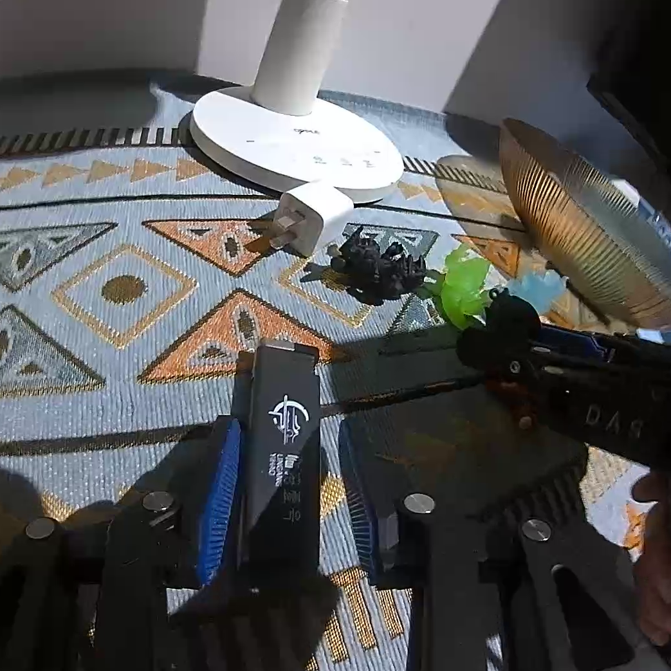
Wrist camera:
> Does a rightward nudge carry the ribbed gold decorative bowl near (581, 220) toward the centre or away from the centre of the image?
Away from the centre
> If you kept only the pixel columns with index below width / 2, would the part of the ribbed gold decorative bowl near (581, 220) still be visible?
No
